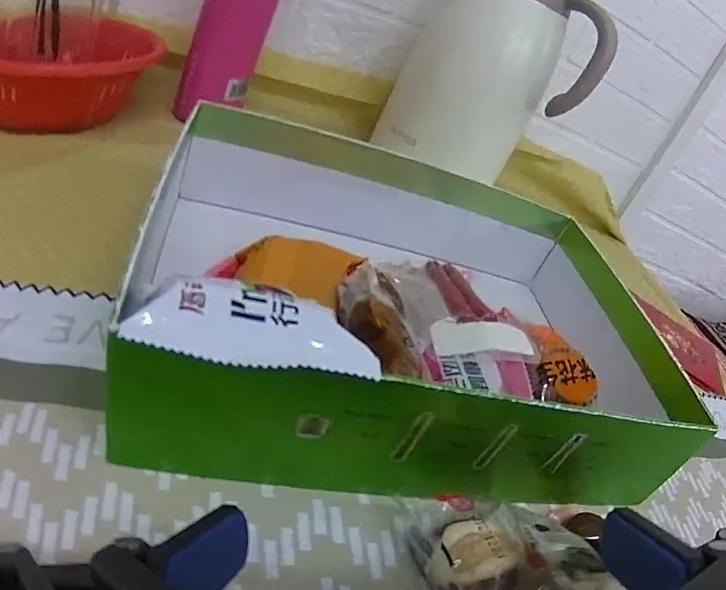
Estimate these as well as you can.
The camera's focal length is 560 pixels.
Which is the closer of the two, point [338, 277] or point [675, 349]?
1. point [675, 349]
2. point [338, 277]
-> 2
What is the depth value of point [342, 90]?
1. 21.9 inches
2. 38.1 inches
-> 1
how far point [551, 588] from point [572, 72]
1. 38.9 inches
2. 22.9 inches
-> 2
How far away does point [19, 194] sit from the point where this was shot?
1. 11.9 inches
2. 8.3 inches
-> 1
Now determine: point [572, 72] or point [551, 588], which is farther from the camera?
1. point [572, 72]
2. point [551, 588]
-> 1
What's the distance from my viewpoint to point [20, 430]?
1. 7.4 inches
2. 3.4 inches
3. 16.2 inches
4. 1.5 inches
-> 1
